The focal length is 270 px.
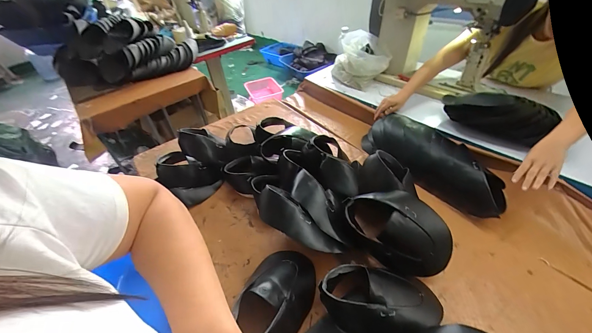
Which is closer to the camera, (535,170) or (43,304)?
(43,304)

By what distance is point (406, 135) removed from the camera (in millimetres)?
898

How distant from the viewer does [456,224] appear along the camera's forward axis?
704 mm

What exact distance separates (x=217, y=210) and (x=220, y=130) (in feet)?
1.446

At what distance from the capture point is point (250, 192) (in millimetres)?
857

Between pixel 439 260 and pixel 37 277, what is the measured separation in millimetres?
654

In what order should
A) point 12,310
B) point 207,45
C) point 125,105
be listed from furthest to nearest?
1. point 207,45
2. point 125,105
3. point 12,310

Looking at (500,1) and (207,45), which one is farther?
(207,45)

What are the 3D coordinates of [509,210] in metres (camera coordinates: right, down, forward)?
(0.594, 0.122, 0.752)

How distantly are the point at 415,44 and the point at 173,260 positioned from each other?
1246 mm

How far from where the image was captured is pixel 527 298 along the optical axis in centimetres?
57.3

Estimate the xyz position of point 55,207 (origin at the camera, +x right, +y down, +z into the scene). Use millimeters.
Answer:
(-200, 34, 224)

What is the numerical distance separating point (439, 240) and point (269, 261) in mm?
401

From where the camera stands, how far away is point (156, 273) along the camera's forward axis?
0.299 metres

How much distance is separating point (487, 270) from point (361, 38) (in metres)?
1.041

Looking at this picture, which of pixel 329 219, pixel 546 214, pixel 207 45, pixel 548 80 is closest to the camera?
pixel 329 219

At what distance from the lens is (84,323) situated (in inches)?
7.41

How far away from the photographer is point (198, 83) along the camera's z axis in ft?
5.237

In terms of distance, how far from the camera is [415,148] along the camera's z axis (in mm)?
843

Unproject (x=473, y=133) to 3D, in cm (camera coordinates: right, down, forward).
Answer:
(57.0, -10.5, 86.5)

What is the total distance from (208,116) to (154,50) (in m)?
0.518

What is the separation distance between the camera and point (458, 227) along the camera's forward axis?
696 millimetres

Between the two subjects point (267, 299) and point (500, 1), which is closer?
point (267, 299)
